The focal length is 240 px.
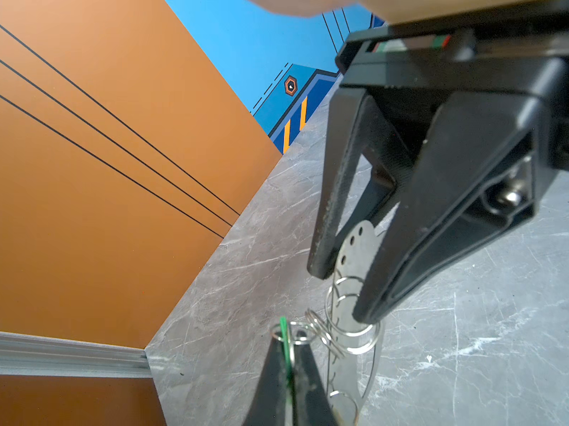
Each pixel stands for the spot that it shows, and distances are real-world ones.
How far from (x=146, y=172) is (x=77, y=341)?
0.364 meters

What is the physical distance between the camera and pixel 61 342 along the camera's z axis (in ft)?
1.608

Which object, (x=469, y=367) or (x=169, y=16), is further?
(x=169, y=16)

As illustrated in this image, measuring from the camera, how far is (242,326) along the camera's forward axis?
0.497m

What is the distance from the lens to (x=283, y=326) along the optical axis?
0.090 m

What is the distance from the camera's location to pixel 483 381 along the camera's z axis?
0.282 metres

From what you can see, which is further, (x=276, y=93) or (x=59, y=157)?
(x=276, y=93)

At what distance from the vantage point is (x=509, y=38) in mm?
66

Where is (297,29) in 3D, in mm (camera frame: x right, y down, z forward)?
(33, -432, 595)

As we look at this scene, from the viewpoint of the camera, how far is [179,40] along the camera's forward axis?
44.9 cm

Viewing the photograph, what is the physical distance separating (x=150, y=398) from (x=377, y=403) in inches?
20.06

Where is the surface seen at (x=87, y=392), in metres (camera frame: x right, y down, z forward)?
(-0.381, 0.326, 0.479)

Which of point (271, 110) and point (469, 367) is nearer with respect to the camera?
point (469, 367)

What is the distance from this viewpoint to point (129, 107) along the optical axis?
0.436 metres

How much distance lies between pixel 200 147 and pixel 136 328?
43.1cm

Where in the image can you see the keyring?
[357,243]

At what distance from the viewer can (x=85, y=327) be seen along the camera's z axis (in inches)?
20.33

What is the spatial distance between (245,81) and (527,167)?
1.907 feet
